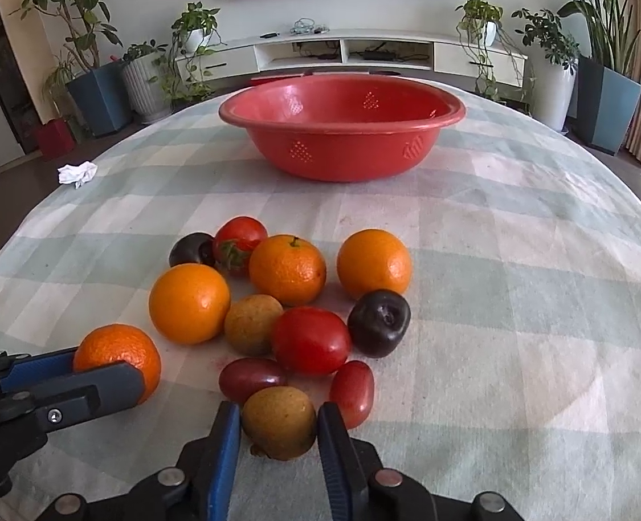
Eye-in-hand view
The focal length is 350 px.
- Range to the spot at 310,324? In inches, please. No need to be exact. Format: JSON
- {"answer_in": 5}
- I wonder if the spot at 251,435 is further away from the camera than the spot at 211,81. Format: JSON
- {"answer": false}
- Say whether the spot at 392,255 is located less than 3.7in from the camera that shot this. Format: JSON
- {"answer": false}
